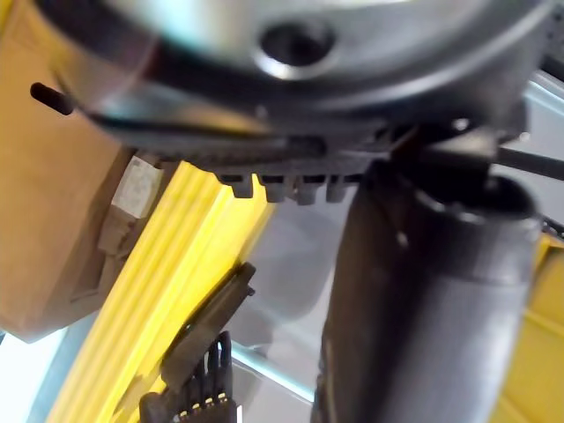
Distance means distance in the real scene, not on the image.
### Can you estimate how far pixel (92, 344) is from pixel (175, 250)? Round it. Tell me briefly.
Best guess: 13 centimetres.

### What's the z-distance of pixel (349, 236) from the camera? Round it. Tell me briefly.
It's 7 centimetres away.

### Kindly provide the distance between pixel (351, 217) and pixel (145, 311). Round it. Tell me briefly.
The distance is about 25 centimetres.

